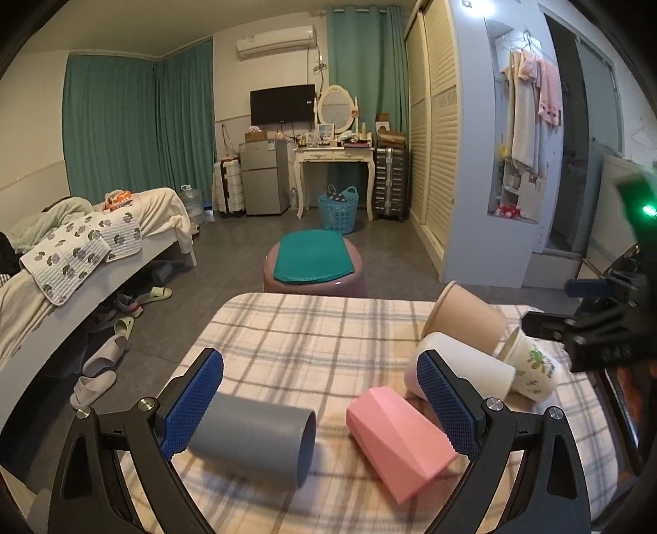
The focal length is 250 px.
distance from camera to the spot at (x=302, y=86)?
That's 2.093 meters.
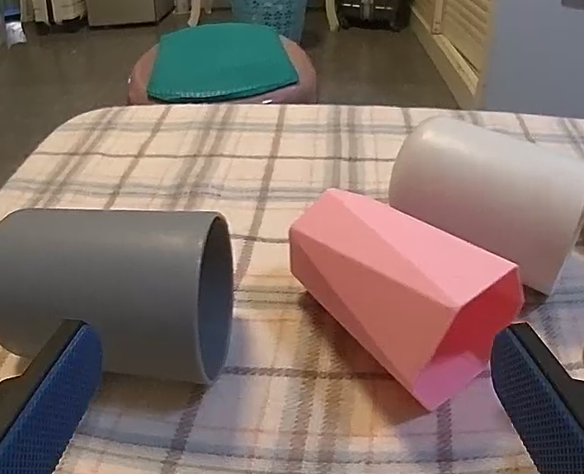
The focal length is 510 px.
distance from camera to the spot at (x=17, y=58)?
That's 2.161 meters.
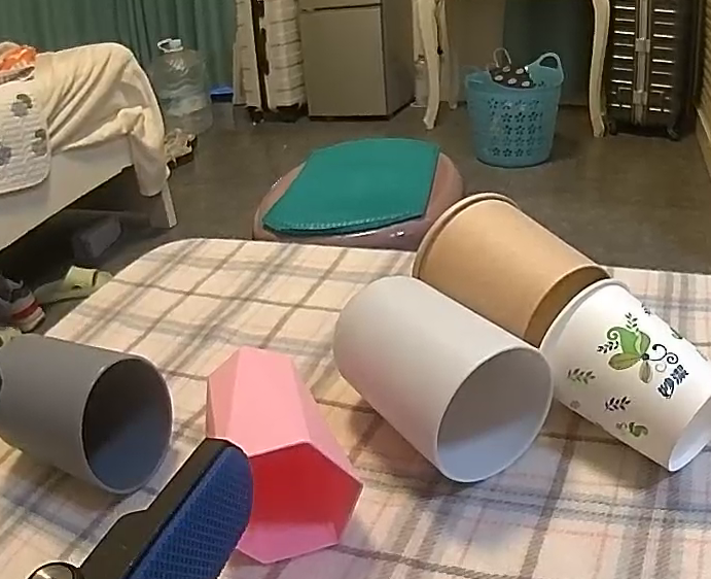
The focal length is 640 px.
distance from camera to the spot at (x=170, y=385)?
That's 0.396 meters.
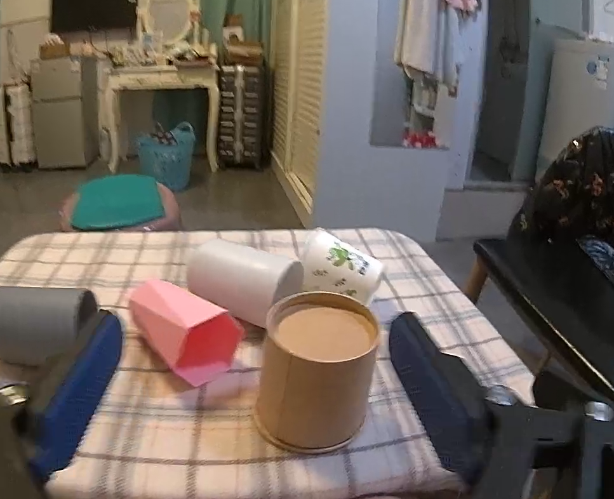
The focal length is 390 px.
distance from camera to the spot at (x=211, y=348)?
That's 0.297 meters.
